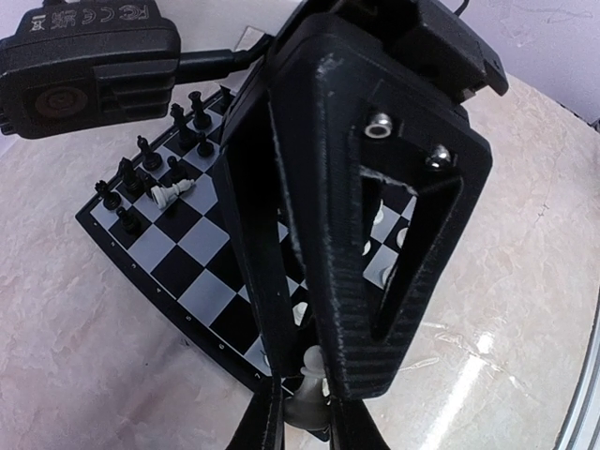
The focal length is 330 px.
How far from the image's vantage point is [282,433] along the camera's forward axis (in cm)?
6.3

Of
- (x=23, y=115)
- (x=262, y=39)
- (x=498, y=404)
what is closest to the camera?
(x=23, y=115)

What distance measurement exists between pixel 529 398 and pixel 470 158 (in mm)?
237

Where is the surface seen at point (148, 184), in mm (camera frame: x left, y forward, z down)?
(136, 273, -37)

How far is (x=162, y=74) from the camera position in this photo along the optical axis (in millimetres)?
70

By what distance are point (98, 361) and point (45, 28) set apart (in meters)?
0.245

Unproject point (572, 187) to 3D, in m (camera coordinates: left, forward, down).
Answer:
(-0.323, 0.301, -0.045)

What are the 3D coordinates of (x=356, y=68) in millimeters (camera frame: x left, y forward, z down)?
(-11, 62, -32)

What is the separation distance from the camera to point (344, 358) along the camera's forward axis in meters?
0.069

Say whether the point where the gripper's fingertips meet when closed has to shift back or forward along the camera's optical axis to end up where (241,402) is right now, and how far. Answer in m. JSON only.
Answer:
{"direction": "forward", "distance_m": 0.110}

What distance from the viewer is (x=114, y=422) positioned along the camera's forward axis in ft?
0.625

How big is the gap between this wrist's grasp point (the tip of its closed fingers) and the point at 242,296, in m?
0.139

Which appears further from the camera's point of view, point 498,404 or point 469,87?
point 498,404

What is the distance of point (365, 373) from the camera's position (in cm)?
7.1

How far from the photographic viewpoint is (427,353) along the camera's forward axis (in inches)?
8.68

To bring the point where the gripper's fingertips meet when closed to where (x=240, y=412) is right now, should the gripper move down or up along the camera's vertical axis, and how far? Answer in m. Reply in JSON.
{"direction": "down", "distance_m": 0.078}

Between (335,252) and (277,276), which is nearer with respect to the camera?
(335,252)

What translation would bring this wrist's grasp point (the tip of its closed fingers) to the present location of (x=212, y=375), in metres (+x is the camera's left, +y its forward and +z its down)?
(0.064, 0.120, 0.056)

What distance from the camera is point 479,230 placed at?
272 millimetres

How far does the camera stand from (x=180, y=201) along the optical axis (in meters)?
0.267

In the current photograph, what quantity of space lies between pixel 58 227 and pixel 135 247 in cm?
11.6

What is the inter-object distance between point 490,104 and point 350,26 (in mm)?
400

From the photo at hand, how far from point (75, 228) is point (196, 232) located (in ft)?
0.459

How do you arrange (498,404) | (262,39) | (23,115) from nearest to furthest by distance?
1. (23,115)
2. (262,39)
3. (498,404)

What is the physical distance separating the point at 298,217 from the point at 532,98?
1.643 feet

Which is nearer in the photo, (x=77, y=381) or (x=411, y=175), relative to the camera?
(x=411, y=175)

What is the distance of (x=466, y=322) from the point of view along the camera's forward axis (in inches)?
9.11
